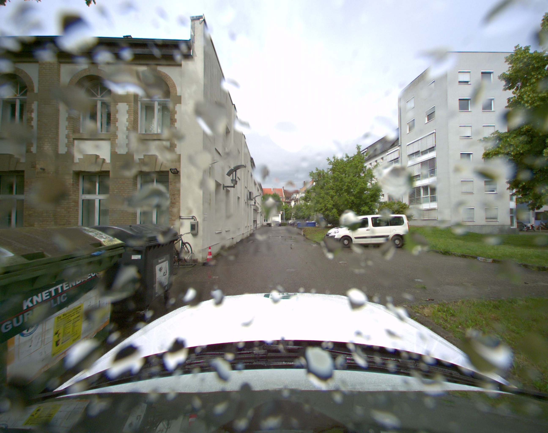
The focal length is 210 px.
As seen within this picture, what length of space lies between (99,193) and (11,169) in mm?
2936

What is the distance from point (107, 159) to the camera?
7437 mm

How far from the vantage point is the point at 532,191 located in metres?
10.2

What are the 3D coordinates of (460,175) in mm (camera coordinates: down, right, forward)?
(-4361, 20307, 22779)

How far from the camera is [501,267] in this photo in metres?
6.13

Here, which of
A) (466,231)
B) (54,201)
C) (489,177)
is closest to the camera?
(54,201)

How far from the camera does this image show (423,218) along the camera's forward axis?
26.3 meters

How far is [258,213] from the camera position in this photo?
39963 mm

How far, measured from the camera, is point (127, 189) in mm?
7348

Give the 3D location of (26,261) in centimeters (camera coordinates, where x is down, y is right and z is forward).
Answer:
(29, -159, 129)

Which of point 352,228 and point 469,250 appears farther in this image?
point 352,228

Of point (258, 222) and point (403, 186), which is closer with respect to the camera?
point (403, 186)

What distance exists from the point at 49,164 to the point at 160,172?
12.1ft

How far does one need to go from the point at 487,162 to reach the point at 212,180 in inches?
575

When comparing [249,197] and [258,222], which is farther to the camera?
[258,222]

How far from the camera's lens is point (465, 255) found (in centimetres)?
835

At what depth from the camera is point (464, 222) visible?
74.1 feet

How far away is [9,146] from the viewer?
7384 millimetres

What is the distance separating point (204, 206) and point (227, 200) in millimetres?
4676

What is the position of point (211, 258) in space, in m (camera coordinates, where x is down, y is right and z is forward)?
(1.44, -2.22, 6.91)

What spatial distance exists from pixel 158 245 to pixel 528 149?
16.3m

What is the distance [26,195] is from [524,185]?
873 inches

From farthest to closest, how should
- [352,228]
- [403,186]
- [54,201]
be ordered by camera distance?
1. [403,186]
2. [352,228]
3. [54,201]
